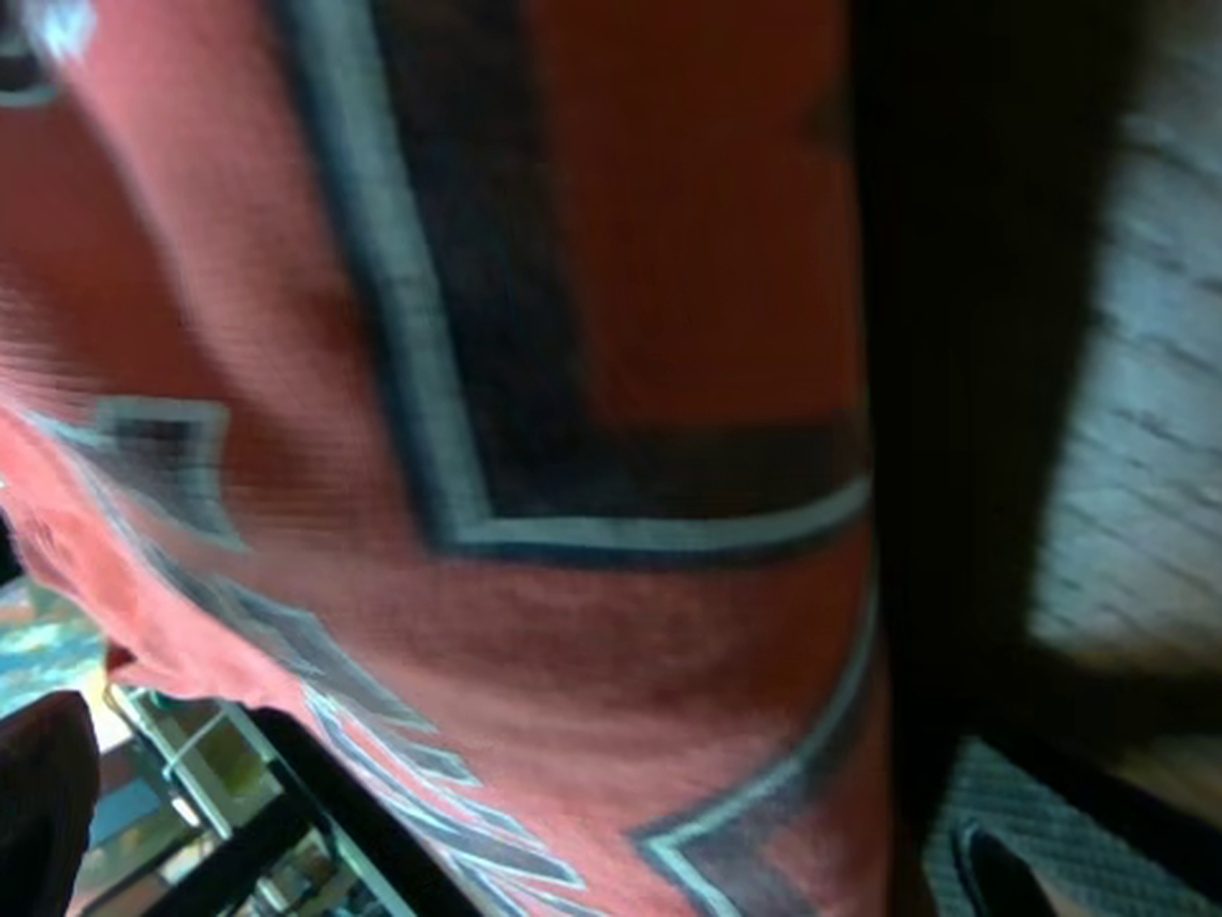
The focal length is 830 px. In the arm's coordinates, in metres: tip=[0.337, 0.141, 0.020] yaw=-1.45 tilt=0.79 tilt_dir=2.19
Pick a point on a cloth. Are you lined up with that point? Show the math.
Cloth: pixel (355, 281)
Where the gripper would land, going straight down: (494, 757)
Gap right in the picture ~ -0.012 m
Gap up in the picture ~ 0.060 m
Picture right, in the arm's axes = (cos(yaw), sin(yaw)) = (cos(-1.45), sin(-1.45)) = (0.121, -0.993)
Picture up, in the arm's axes = (-sin(yaw), cos(yaw)) = (0.993, 0.121)
Move = gap right * picture right + gap up * picture up = -0.012 * (0.121, -0.993) + 0.060 * (0.993, 0.121) = (0.058, 0.019) m
Target = tip + move = (0.337, 0.141) + (0.058, 0.019) = (0.395, 0.160) m
Length of the move = sqrt(0.058**2 + 0.019**2) = 0.061 m
Lined up (within 0.02 m)? 0.061 >= 0.02, so no
